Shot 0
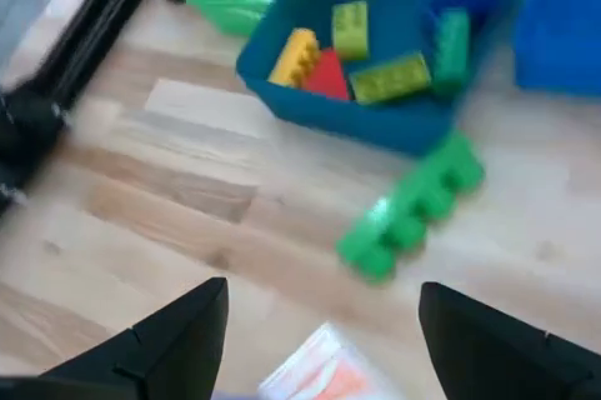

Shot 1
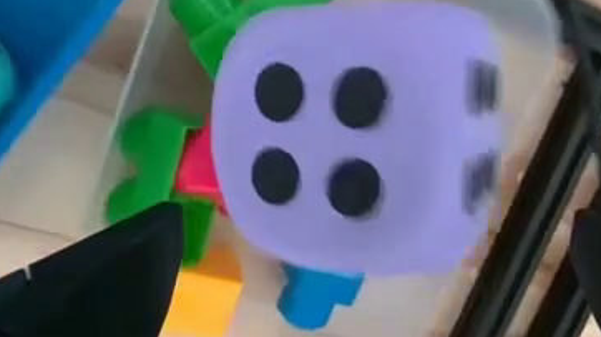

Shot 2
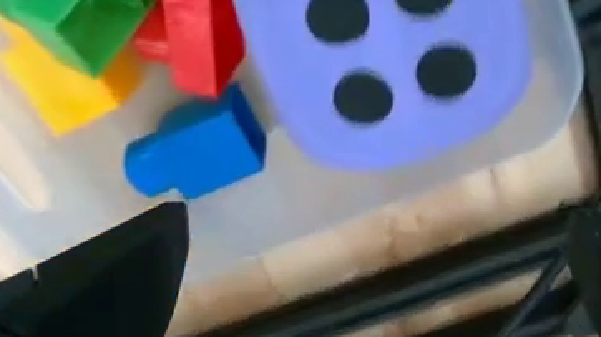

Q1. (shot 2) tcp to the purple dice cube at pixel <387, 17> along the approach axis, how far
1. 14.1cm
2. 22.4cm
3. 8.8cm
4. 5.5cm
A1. 4.

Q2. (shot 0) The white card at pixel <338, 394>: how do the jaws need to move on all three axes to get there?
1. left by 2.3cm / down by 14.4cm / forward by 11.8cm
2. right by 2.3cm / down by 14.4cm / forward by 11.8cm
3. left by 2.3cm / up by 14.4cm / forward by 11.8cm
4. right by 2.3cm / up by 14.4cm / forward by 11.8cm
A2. 2.

